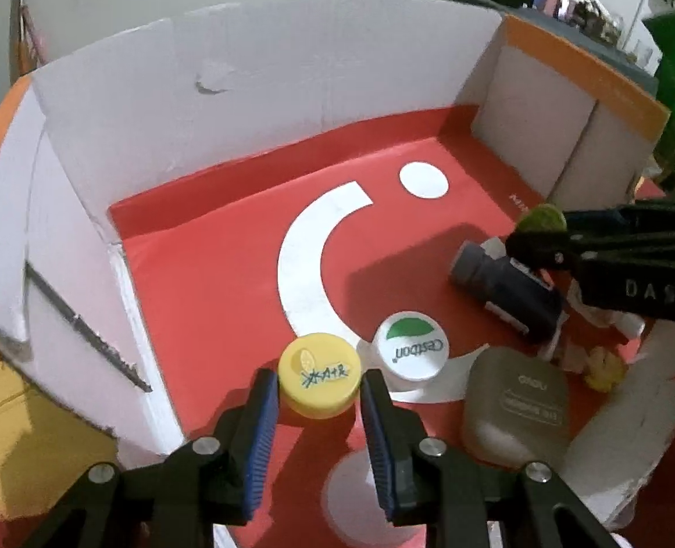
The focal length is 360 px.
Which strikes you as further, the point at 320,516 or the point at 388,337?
the point at 388,337

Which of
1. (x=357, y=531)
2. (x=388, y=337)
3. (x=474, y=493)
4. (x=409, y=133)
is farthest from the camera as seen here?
(x=409, y=133)

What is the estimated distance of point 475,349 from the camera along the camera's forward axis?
0.15 metres

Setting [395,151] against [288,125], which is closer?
[288,125]

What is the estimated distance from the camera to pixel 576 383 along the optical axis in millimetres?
141

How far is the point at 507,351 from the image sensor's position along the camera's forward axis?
13.3cm

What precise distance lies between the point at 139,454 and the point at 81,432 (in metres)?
0.06

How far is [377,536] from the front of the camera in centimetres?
9.1

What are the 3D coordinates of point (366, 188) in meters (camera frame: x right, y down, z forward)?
(0.017, -0.051, 0.207)

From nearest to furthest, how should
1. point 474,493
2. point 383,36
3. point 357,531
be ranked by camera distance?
point 474,493 < point 357,531 < point 383,36

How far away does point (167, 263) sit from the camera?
16.3 centimetres

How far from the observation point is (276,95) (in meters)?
0.16

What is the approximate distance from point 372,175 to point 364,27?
3.57 inches

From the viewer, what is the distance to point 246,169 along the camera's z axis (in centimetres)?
17.9

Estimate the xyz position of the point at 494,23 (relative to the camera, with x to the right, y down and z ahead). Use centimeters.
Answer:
(10.8, -17.0, 18.0)

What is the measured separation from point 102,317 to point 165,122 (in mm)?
89

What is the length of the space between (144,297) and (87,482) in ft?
0.37

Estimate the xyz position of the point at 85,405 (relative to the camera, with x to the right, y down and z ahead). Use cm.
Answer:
(-6.2, 3.2, 6.8)

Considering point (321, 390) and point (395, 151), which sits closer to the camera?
point (321, 390)

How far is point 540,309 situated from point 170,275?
0.17 meters

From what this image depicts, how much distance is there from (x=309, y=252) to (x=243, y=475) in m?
0.12

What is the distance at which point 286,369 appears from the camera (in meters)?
0.12

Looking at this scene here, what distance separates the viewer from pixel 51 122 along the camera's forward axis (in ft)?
0.32
